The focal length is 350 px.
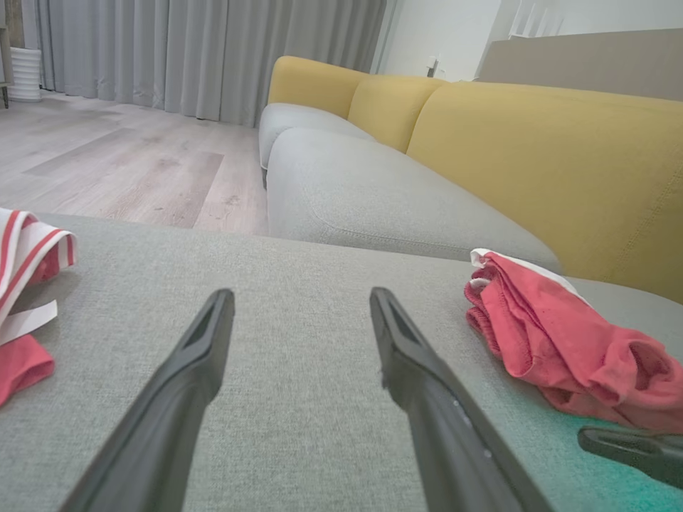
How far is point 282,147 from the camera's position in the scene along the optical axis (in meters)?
1.27

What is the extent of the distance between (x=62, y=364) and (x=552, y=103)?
44.84 inches

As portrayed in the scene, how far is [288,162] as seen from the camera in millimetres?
1047

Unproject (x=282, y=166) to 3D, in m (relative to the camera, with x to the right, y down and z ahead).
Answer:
(-0.182, -0.275, 1.071)

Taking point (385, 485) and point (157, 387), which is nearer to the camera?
point (157, 387)

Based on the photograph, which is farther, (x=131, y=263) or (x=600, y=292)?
(x=600, y=292)

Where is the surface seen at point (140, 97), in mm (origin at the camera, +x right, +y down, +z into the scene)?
(-1879, -1494, 3096)

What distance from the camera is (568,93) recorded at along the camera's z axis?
0.96 m

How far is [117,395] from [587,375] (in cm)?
27.8

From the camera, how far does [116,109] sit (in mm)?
2728

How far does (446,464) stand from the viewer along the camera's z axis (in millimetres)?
61

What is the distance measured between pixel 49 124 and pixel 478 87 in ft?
7.65

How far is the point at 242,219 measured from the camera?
1.35m

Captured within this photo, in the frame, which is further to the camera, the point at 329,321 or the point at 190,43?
the point at 190,43

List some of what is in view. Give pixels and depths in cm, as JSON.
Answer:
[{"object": "grey seat", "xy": [385, 205], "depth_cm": 69.9}]

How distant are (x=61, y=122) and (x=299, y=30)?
219.6cm

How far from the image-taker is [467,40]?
1.93m

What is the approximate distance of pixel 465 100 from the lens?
1.32m
